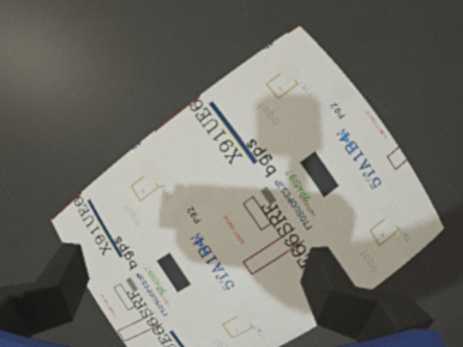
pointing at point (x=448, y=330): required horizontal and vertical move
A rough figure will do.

229 millimetres right / 114 millimetres down

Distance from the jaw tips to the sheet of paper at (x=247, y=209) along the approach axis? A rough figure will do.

About 104 millimetres

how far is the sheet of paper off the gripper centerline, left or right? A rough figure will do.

40 millimetres right

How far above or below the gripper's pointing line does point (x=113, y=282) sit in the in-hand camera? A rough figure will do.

112 millimetres down

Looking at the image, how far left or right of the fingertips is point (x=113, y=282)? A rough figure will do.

75 millimetres left

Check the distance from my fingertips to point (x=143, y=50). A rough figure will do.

About 213 millimetres

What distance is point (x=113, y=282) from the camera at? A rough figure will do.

About 245 millimetres

